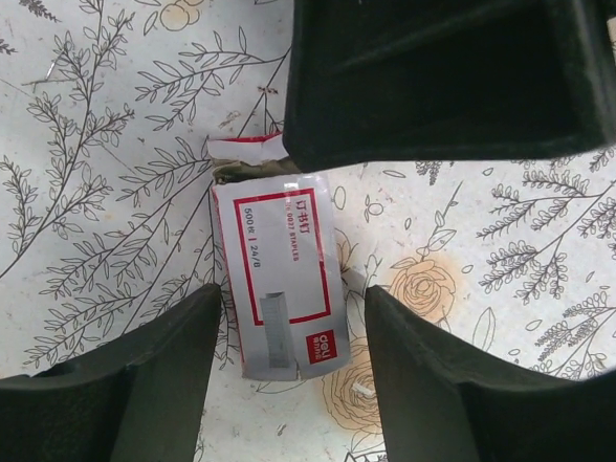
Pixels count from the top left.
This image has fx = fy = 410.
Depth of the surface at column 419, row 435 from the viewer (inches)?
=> 3.2 inches
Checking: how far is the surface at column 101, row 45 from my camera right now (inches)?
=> 5.5 inches
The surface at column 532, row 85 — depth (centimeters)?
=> 7.0 centimeters
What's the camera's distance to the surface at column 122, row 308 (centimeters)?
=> 14.8 centimeters
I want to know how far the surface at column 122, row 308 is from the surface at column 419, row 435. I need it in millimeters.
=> 113 millimeters
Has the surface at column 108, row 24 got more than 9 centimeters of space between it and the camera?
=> Yep
